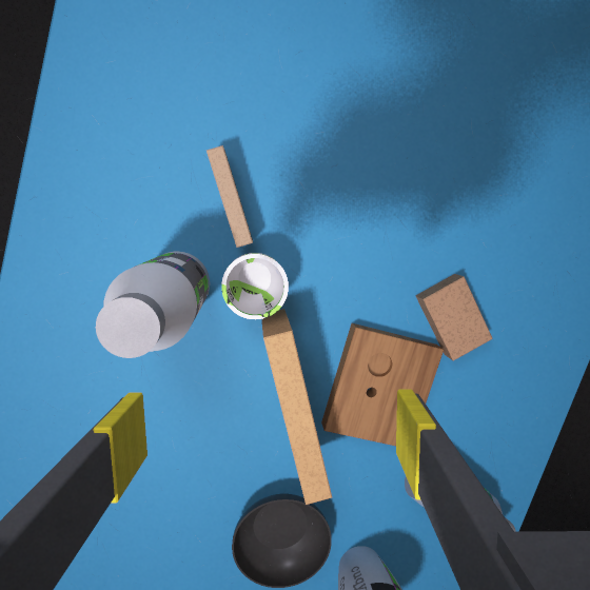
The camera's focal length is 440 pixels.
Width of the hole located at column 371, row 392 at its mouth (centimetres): 0.9
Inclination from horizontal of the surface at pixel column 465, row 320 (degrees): 0
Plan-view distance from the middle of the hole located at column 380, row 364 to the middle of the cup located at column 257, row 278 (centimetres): 12.5
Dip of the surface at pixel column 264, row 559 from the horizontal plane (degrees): 41
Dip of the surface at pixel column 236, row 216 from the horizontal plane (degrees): 1
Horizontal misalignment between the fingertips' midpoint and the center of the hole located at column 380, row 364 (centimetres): 11.3
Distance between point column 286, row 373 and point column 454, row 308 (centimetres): 15.6
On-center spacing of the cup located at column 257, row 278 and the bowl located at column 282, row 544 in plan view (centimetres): 22.7
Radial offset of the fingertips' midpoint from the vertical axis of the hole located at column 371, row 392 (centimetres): 12.1
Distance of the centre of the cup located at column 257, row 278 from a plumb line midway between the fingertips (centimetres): 1.9
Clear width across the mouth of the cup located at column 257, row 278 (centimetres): 4.2
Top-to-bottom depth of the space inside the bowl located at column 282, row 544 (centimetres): 2.4
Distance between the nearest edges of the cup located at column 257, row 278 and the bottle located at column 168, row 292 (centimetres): 1.2
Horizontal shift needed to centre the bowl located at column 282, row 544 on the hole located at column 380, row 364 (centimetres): 17.5
